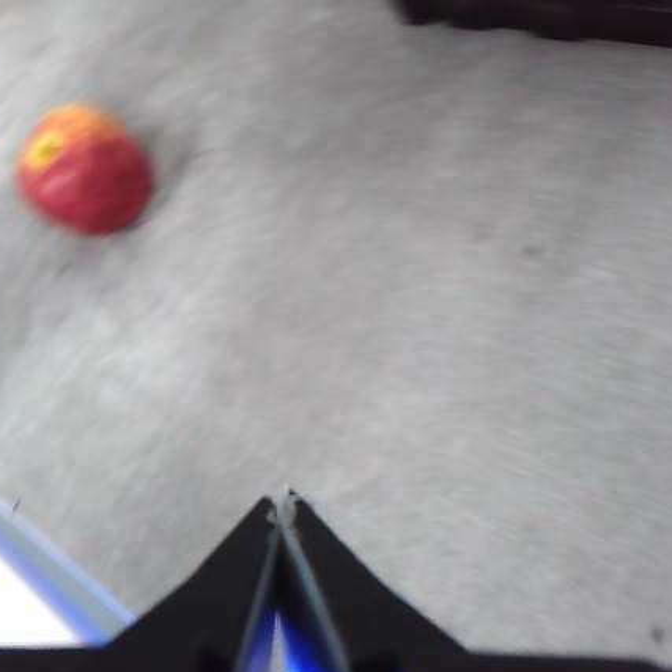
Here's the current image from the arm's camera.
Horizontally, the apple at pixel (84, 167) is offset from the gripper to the left.
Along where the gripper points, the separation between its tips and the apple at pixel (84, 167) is 30 centimetres.
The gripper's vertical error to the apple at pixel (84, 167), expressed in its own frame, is 4 centimetres up.
